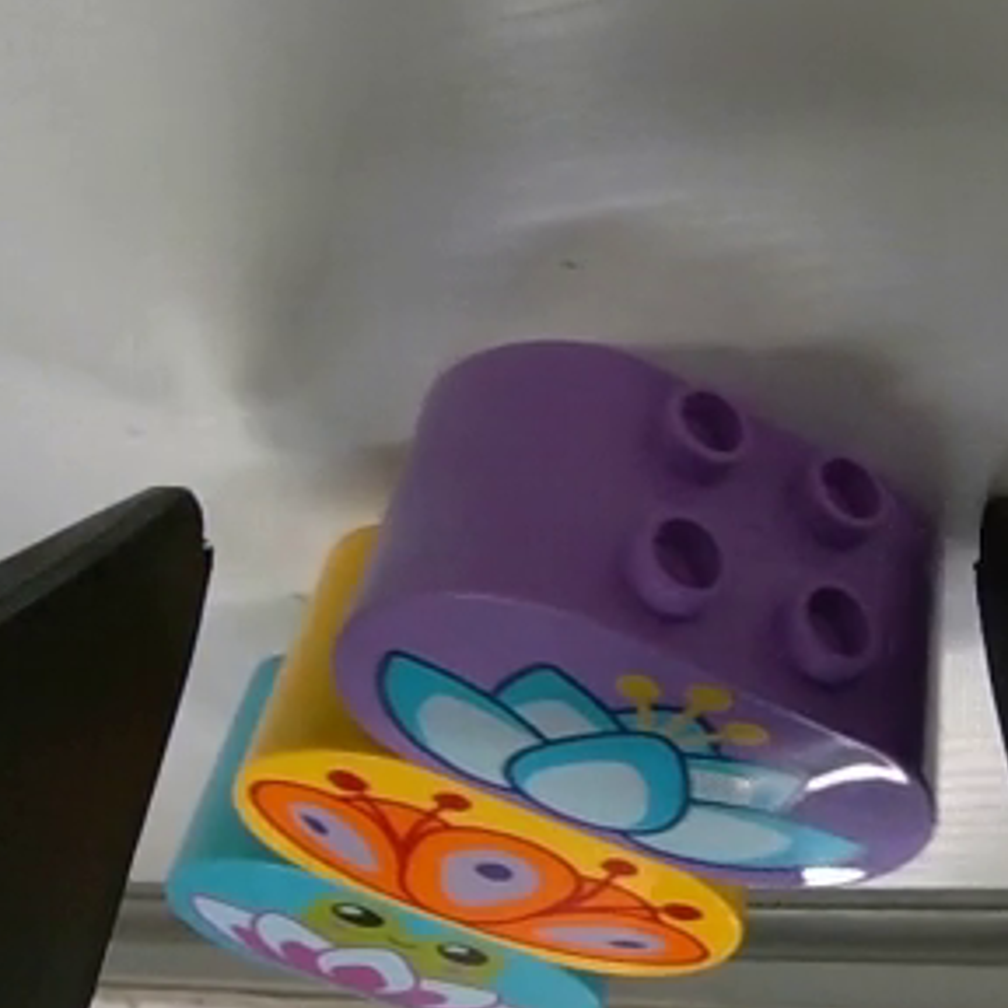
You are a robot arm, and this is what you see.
In this image, is the purple brick narrower than 7.2 centimeters?
yes
How far back from the lens is the purple brick, in cm? Just the number.
12
